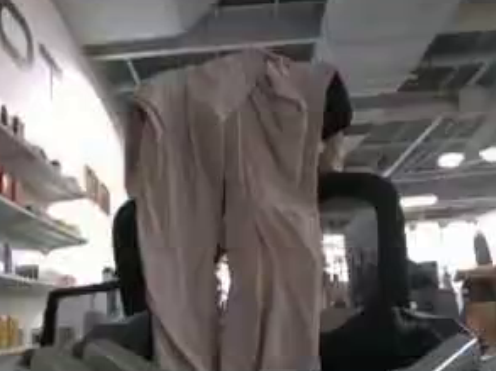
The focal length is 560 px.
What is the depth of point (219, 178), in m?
0.811
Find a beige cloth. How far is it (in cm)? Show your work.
Location: (229, 209)
Endpoints: (138, 207), (318, 217)
Size in pixels = √((318 − 138)² + (217 − 207)²) = 180 px
Real size ≈ 25.4 cm
Distance from the camera = focal length × real size / size in pixels = 560 × 25.4 / 180 = 79.0 cm
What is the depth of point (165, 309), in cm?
74.5
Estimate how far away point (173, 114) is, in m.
0.823
